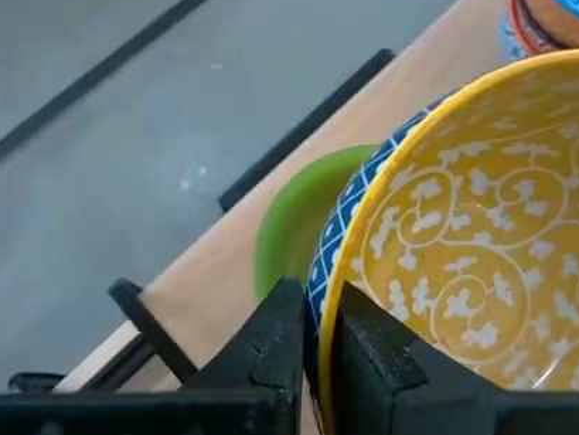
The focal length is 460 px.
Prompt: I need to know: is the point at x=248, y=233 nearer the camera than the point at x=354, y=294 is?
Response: no

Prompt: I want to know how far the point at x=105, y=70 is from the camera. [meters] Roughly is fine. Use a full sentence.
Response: The distance from the camera to the point at x=105, y=70 is 1.6 meters.

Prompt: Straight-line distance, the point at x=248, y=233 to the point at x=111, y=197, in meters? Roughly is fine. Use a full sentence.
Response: As the crow flies, the point at x=248, y=233 to the point at x=111, y=197 is 1.2 meters.

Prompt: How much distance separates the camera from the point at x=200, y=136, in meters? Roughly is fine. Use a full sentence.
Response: The point at x=200, y=136 appears at a camera distance of 1.5 meters.

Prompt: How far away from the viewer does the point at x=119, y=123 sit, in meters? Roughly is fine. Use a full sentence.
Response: The camera sees the point at x=119, y=123 at a depth of 1.5 meters.

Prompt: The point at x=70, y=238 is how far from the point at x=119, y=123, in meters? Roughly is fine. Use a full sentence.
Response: The vector from the point at x=119, y=123 to the point at x=70, y=238 has a length of 0.4 meters.

